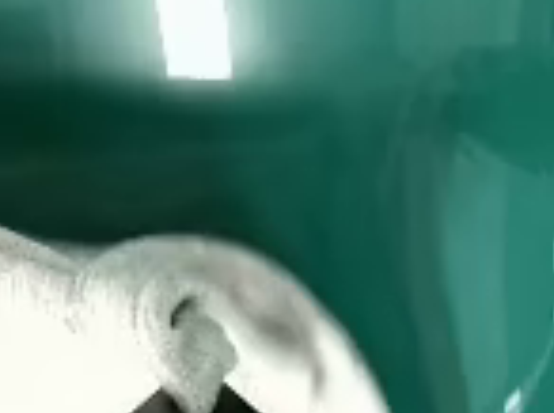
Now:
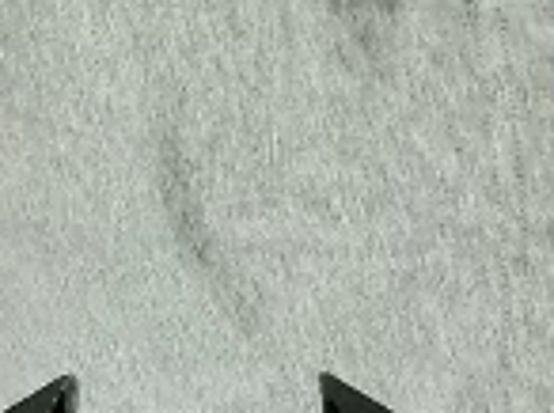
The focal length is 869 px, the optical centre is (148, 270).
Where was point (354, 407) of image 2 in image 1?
on the gripper
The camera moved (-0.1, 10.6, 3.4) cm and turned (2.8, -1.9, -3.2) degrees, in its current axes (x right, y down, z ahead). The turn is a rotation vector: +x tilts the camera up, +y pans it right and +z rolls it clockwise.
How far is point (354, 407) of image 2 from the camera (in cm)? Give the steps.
In image 1: it moves with the camera, so can't triangulate
Estimated depth ≈ 14.8 cm
